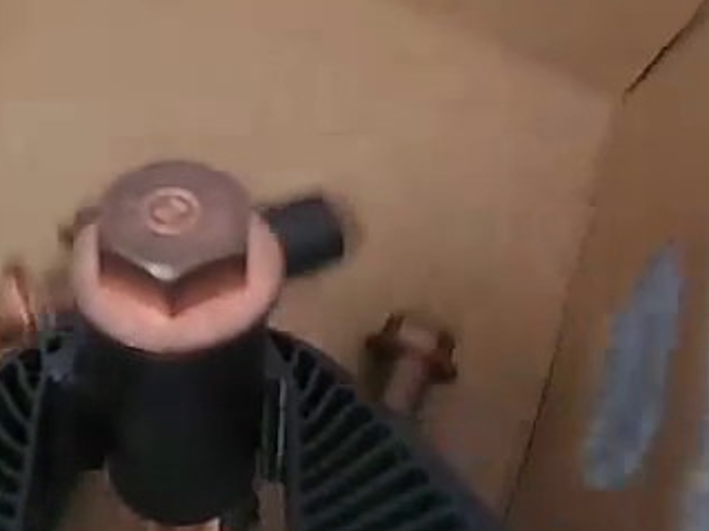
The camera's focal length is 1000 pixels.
(1) I want to know how far the bolt seen at (174, 221) is from the camera. Tell me briefly.
Solution: Roughly 4.1 inches.
(2) Before I do anything, I need to know how wide the bolt seen at (174, 221) is. Answer in a sentence.
Solution: I'd say 0.6 inches.
